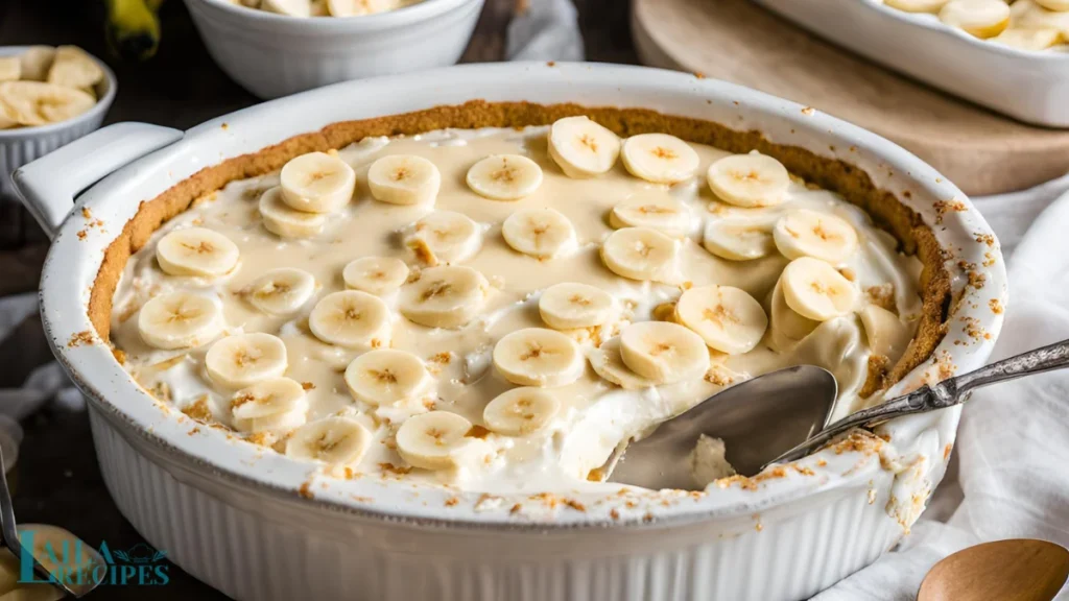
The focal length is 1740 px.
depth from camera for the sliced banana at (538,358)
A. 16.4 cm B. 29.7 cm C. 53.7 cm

C. 53.7 cm

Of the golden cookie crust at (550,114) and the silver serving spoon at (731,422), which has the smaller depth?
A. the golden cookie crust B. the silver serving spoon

B. the silver serving spoon

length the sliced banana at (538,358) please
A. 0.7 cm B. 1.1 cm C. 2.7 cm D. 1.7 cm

C. 2.7 cm

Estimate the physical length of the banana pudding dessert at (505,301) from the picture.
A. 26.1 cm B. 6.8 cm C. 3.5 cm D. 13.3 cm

A. 26.1 cm

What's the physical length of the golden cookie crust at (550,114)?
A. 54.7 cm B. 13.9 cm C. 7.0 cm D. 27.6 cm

D. 27.6 cm

